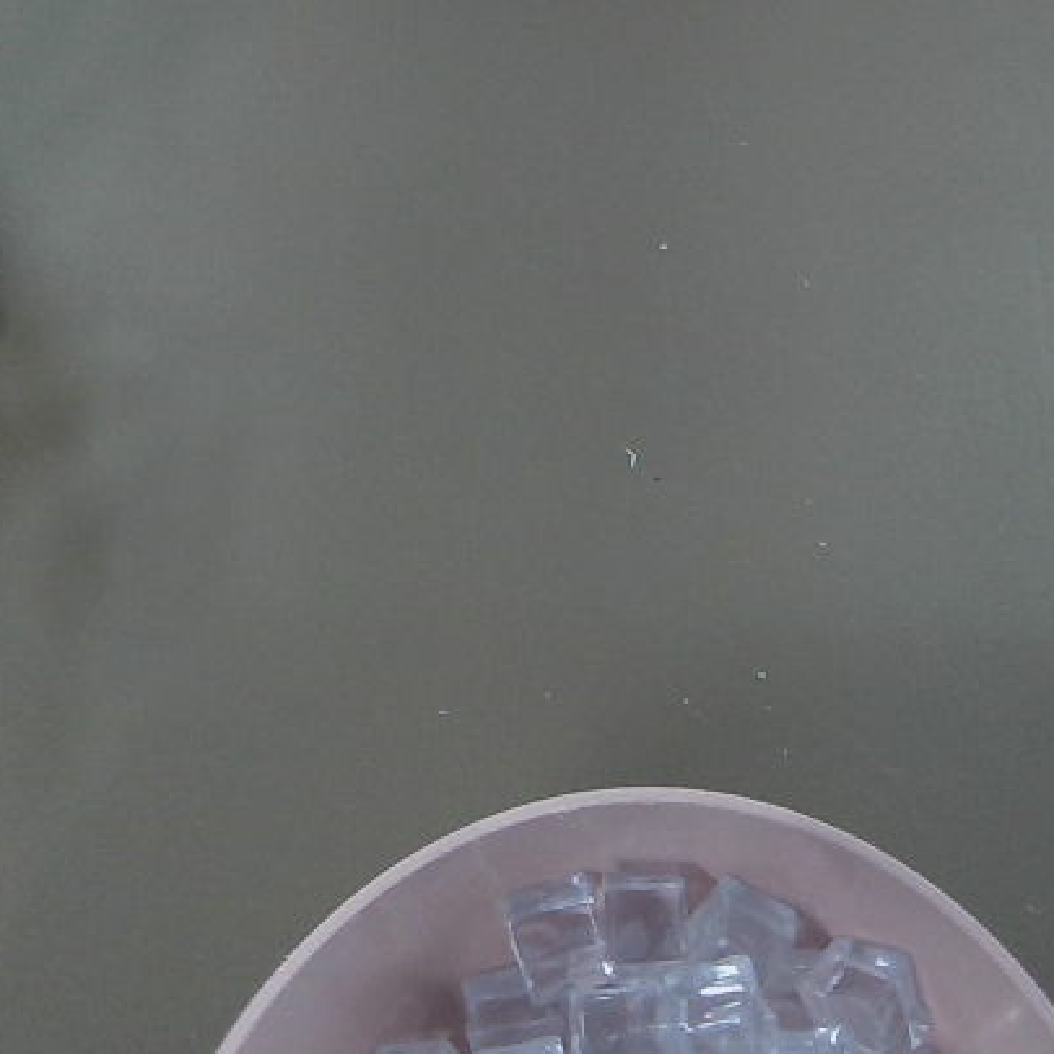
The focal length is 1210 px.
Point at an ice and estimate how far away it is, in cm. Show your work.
Position in the image: (549, 915)
Edge pixels: (544, 883), (572, 980)
Span in the image = sqrt((572 - 544)**2 + (980 - 883)**2) = 101 px
Physical span ~ 2.4 cm
Distance from the camera = focal length * physical span / span in the image = 1210 * 2.4 / 101 = 28.8 cm
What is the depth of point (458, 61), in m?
0.470
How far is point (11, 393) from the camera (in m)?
0.406
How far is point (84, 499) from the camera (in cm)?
39.2
